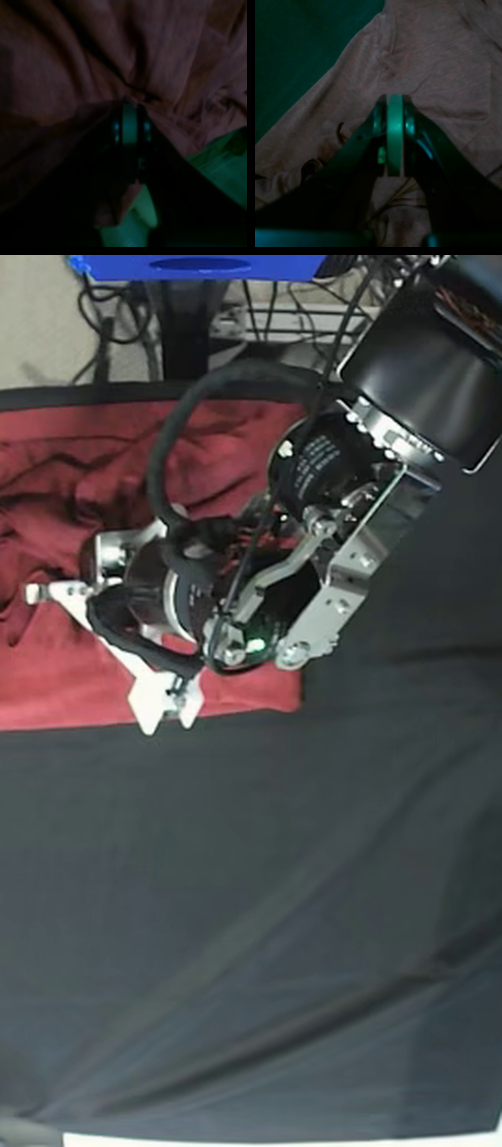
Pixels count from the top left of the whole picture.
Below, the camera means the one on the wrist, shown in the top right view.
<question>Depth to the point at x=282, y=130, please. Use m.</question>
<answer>~0.242m</answer>
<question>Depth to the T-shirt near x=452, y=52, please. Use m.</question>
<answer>~0.167m</answer>
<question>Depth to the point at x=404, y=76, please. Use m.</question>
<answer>~0.184m</answer>
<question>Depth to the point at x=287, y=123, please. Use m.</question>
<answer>~0.239m</answer>
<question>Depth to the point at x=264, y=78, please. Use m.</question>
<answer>~0.255m</answer>
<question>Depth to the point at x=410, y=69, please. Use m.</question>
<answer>~0.182m</answer>
